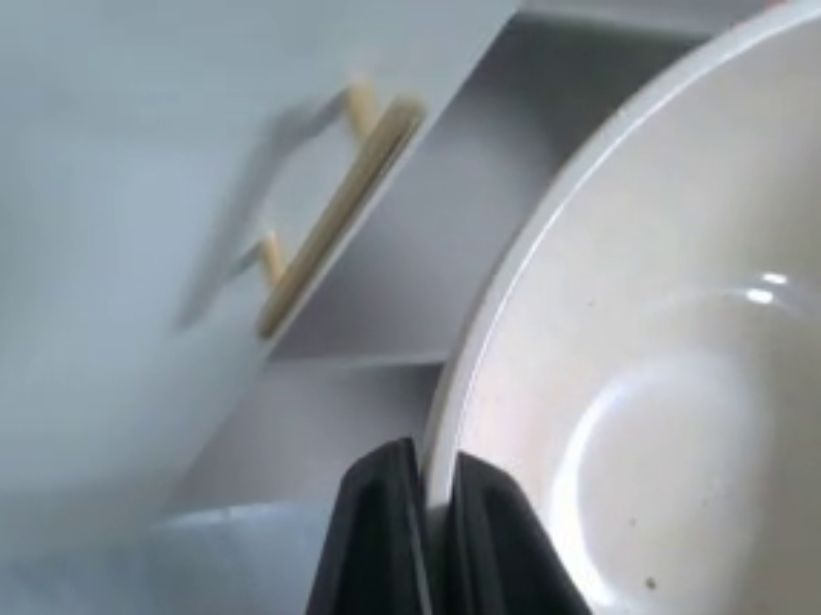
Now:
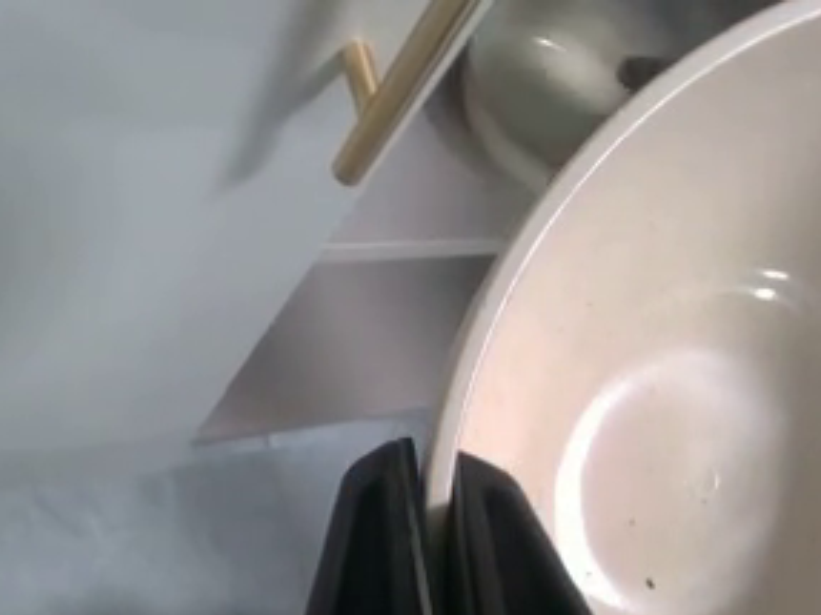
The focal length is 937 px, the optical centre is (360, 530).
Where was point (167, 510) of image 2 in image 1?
[134, 576]
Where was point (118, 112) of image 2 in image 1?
[76, 282]
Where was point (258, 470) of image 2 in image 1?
[220, 539]
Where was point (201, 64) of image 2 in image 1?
[138, 250]
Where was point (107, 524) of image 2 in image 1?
[79, 589]
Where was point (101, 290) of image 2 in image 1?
[68, 400]
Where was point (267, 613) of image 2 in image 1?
out of view
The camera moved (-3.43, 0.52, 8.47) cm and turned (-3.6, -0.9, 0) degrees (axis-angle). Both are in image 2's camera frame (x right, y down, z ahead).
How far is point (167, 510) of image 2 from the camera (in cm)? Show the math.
Same point in image 1: (134, 576)
Lens distortion: small
Corrected for the turn = (134, 576) rotated by (3.6, 0.9, 0) degrees = (150, 517)
Disparity in x = 150 - 167 = -17 px
Pixels from centre = 150 - 360 = -210 px
Depth = (focal length * move right - pixels from centre * move ahead) / disparity = (937 * (-3.43) - (-210) * 8.47) / (-17) = (-3213.91 - (-1778.7)) / (-17) = -1435.21 / (-17) = 84.4 cm
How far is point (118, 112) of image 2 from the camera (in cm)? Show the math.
Same point in image 1: (76, 282)
Lens distortion: small
Corrected for the turn = (76, 282) rotated by (3.6, 0.9, 0) degrees = (87, 219)
Disparity in y = 219 - 112 = 107 px
Pixels from centre = 219 - 530 = -311 px
Depth = (focal length * move down - pixels from centre * move ahead) / disparity = (937 * 0.52 - (-311) * 8.47) / 107 = (487.24 - (-2634.17)) / 107 = 3121.41 / 107 = 29.2 cm
